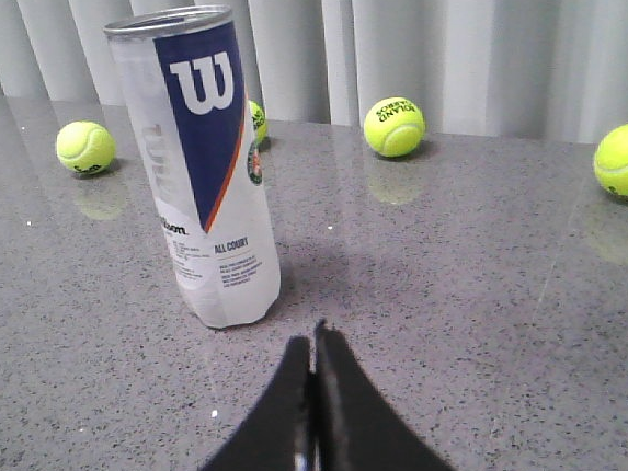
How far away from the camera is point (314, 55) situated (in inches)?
29.19

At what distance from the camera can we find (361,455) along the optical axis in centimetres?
7.1

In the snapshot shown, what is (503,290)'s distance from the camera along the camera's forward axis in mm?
393

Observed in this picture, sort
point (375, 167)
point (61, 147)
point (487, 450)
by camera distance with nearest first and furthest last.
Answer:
point (487, 450), point (375, 167), point (61, 147)

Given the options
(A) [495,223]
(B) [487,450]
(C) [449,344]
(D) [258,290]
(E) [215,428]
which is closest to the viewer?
(B) [487,450]

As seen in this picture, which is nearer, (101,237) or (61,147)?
(101,237)

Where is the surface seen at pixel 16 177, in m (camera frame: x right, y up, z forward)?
(-0.387, 0.075, 0.703)

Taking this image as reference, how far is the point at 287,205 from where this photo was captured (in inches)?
21.67

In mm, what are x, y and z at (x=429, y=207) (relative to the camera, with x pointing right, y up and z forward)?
(109, 27, 512)

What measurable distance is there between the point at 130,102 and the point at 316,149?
0.39 meters

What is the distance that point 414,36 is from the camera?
26.06 inches

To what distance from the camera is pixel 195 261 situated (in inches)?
13.95

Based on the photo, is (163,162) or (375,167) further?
(375,167)

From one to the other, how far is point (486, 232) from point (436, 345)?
5.87 inches

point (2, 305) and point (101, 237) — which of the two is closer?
point (2, 305)

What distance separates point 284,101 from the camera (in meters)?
0.78

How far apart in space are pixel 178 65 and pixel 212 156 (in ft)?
0.18

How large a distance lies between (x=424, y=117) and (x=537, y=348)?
0.43 m

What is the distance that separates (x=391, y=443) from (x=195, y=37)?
25.5 cm

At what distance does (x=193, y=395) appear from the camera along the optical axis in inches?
13.25

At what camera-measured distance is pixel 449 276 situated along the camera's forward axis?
0.41 m

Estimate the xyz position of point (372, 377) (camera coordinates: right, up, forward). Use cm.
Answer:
(3.6, -8.7, 33.4)

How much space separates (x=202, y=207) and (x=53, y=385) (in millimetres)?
158
